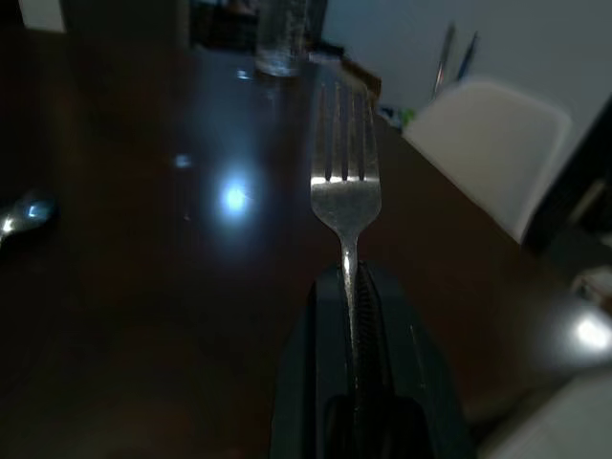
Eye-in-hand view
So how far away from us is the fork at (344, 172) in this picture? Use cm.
14
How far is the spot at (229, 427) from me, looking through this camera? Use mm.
181
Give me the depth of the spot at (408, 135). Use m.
0.79
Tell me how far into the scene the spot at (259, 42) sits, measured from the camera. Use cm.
67
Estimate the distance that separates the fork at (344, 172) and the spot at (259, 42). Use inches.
24
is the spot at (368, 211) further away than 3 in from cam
yes
